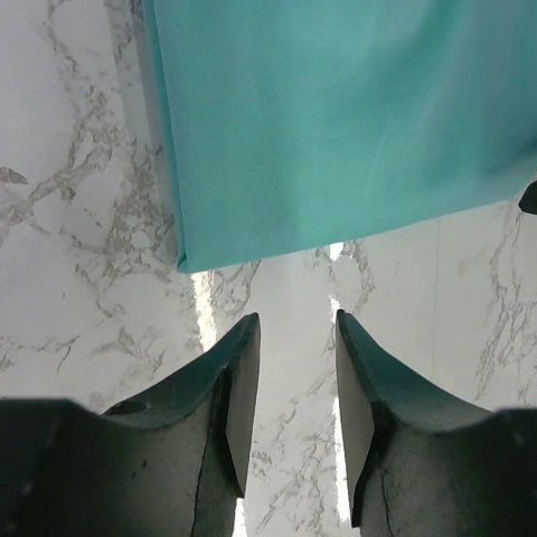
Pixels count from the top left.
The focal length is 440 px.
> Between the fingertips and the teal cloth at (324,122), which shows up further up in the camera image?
the teal cloth at (324,122)
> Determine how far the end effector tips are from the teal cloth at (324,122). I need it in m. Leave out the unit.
0.090
